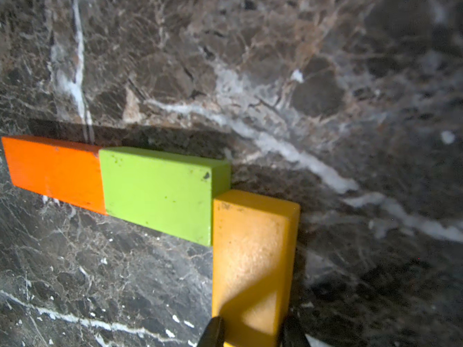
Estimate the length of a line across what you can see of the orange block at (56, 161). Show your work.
Real span ~ 3.3 cm
Edges: (50, 197), (61, 140)
Span in the image = sqrt((61 - 50)**2 + (197 - 140)**2) = 58 px
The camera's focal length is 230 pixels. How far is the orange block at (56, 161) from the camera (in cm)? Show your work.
Distance from the camera = focal length * real span / span in the image = 230 * 3.3 / 58 = 13.1 cm
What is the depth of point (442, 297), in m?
0.074
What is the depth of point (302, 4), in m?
0.071
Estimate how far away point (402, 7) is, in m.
0.062
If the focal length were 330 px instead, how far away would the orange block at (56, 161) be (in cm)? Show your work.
Distance from the camera = focal length * real span / span in the image = 330 * 3.3 / 58 = 18.8 cm
